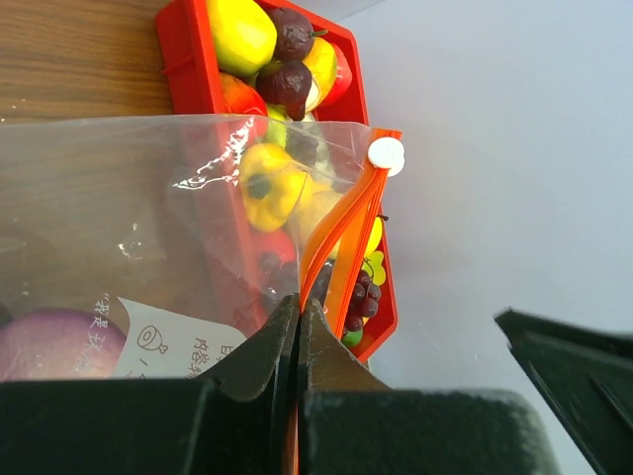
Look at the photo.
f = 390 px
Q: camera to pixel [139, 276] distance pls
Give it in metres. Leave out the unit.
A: 0.329
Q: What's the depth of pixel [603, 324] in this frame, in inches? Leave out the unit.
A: 20.8
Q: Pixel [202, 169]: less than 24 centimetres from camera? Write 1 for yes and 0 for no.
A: 0
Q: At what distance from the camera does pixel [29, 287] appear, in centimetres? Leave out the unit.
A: 26.7
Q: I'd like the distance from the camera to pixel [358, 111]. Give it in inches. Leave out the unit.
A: 21.6
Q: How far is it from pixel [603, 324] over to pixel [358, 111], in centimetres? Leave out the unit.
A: 45.2
